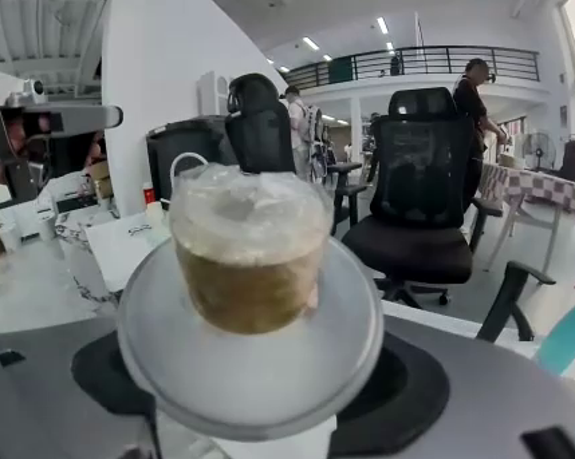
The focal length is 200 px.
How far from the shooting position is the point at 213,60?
2169mm

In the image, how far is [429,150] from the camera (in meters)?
0.913

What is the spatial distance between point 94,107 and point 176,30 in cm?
297.2

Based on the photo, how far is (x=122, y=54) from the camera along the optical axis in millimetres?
755

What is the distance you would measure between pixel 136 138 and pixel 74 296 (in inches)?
55.81

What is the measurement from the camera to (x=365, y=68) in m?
4.994

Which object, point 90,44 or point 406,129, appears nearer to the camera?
point 406,129

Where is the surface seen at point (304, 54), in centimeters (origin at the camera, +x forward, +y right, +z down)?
(578.4, 86.5, -623.0)

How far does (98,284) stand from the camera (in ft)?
3.657

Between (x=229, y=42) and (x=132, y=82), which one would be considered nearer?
(x=132, y=82)

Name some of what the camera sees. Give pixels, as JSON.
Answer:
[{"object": "bottle", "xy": [249, 269]}]

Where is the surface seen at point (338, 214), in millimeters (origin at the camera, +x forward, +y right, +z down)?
(1096, 276, -77)

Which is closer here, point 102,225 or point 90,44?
point 102,225

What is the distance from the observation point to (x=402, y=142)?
980 mm

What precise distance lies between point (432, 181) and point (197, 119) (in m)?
1.327

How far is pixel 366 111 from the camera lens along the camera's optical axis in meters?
5.744

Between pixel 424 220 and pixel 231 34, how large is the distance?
362.9 cm

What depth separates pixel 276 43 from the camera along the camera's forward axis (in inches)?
215.36
